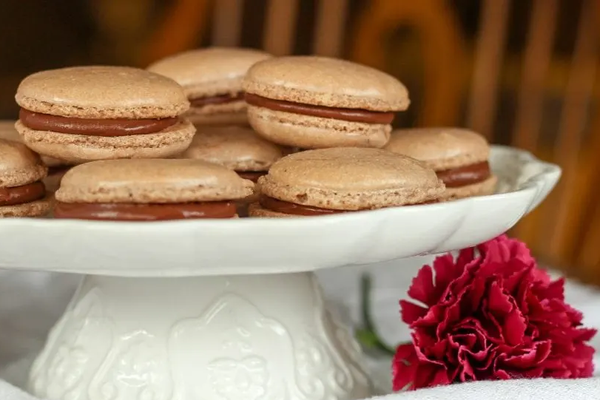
<question>How long does the chocolate ganache filling at <145, 211> measure from end to end?</question>
<answer>around 0.05 m</answer>
<question>depth of the stack of macarons at <189, 145></question>
<answer>around 0.38 m</answer>
<question>The macaron at <149, 190>: how long?</question>
<answer>around 0.05 m</answer>
<question>What does the red carnation flower at <490, 321> measure across?</question>
<answer>around 0.05 m</answer>
